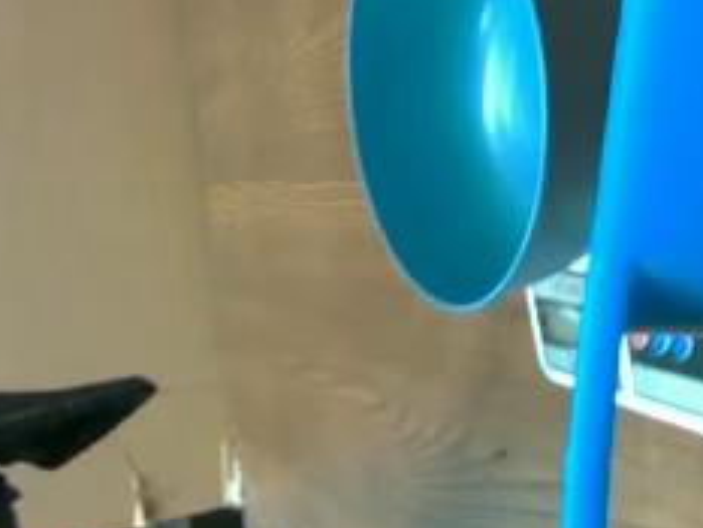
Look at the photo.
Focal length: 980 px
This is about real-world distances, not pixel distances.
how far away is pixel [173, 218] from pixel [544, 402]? Looks like 0.741 metres.
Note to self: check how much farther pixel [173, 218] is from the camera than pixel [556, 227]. Depth difference is 0.866 metres.
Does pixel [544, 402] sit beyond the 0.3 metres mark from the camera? Yes.
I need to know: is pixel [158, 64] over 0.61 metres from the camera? Yes.
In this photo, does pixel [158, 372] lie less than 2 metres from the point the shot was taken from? Yes.
